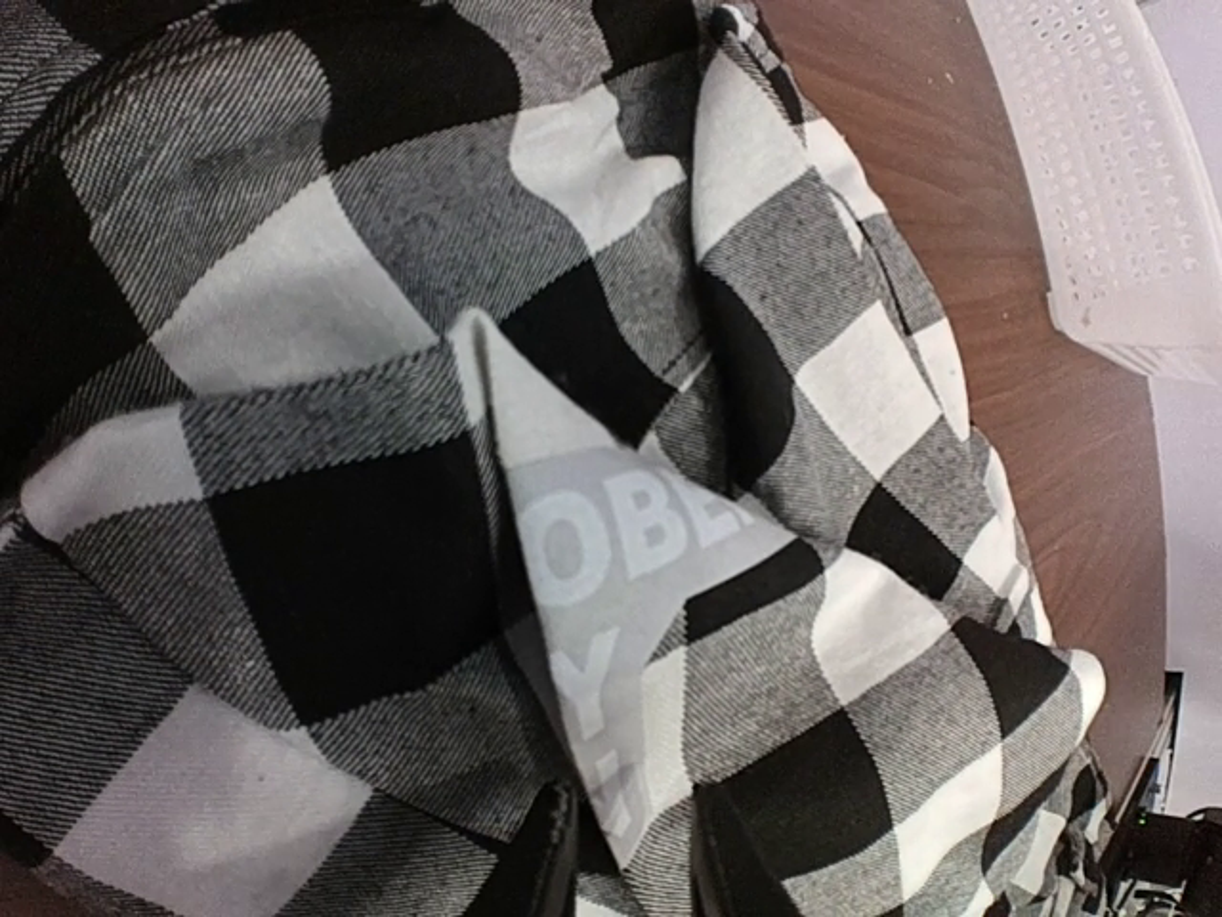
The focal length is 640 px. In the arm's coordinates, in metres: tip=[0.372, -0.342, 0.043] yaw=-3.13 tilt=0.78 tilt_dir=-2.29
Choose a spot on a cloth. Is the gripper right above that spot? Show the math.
Cloth: at (510, 530)
Spot straight below the gripper: (611, 798)
Offset right in the image: about -0.016 m
Offset up in the image: about 0.045 m
Image right, in the arm's axes = (cos(yaw), sin(yaw)) = (cos(-3.13), sin(-3.13)) = (-1.000, -0.012)
Image up, in the arm's axes = (-sin(yaw), cos(yaw)) = (0.012, -1.000)
Move = offset right * image right + offset up * image up = -0.016 * (-1.000, -0.012) + 0.045 * (0.012, -1.000) = (0.017, -0.045) m
New position = tip + move = (0.372, -0.342) + (0.017, -0.045) = (0.389, -0.387) m
Distance to move = sqrt(0.017^2 + (-0.045)^2) = 0.048 m
Lined up (within 0.02 m)? 0.048 >= 0.02, so no
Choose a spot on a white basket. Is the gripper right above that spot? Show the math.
White basket: at (1127, 209)
Spot straight below the gripper: (611, 798)
Offset right in the image: about 0.272 m
Offset up in the image: about 0.204 m
Image right, in the arm's axes = (cos(yaw), sin(yaw)) = (cos(-3.13), sin(-3.13)) = (-1.000, -0.012)
Image up, in the arm's axes = (-sin(yaw), cos(yaw)) = (0.012, -1.000)
Move = offset right * image right + offset up * image up = 0.272 * (-1.000, -0.012) + 0.204 * (0.012, -1.000) = (-0.270, -0.207) m
New position = tip + move = (0.372, -0.342) + (-0.270, -0.207) = (0.102, -0.549) m
Distance to move = sqrt((-0.270)^2 + (-0.207)^2) = 0.340 m
Lined up (within 0.02 m)? 0.340 >= 0.02, so no
